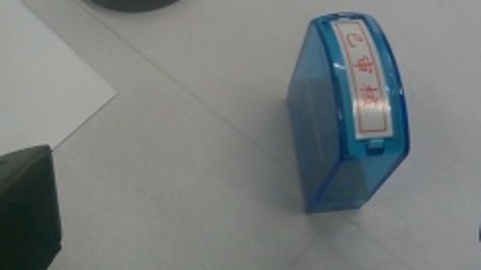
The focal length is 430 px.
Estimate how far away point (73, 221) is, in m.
0.161
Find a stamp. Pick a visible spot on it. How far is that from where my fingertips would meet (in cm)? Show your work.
Where the fingertips would meet: at (263, 158), depth ≈ 11.2 cm
Stamp: at (349, 113), depth ≈ 11.3 cm
Forward = object depth - fingertip depth = 11.3 - 11.2 = 0.1 cm
Right of the fingertips ≈ 2.3 cm
Down from the fingertips ≈ -1.2 cm
Total distance = √(forward² + right² + down²) = √(0.1² + 2.3² + (-1.2)²) = 2.6 cm
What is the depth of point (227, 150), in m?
0.171
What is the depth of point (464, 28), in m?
0.192
